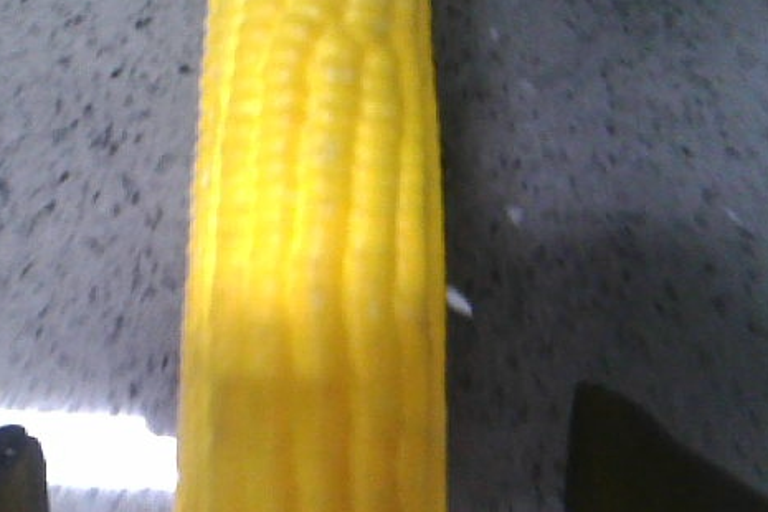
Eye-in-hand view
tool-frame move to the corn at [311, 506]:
1 millimeter left / 14 millimeters down / 12 millimeters forward
